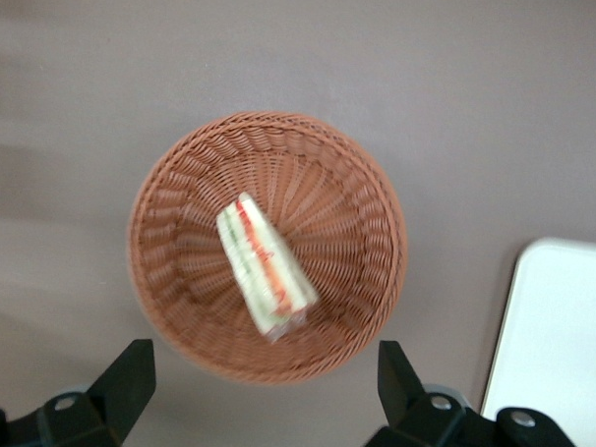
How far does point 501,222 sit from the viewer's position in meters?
0.45

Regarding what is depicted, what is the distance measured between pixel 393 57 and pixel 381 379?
378 millimetres

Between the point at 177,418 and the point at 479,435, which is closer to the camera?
the point at 479,435

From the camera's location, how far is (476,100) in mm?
428

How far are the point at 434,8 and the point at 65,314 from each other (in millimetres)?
558

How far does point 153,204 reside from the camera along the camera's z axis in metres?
0.40

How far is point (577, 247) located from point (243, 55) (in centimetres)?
44.8

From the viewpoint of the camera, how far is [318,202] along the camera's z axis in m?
0.43

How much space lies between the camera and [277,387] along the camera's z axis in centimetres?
47.9

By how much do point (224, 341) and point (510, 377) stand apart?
357mm

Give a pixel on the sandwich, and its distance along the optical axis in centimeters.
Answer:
(263, 264), 35.7 centimeters

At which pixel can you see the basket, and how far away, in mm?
(177, 180), 405 mm

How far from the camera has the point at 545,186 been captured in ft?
1.45

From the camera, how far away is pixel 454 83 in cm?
42.6

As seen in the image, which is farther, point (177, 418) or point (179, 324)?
point (177, 418)

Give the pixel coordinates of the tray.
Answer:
(560, 346)

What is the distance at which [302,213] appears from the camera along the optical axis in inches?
17.01

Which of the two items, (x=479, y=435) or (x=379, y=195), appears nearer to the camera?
(x=479, y=435)

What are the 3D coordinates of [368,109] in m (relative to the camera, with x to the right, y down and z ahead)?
(0.079, -0.129, 0.430)

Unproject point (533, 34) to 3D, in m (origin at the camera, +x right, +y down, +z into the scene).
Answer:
(0.259, -0.208, 0.418)
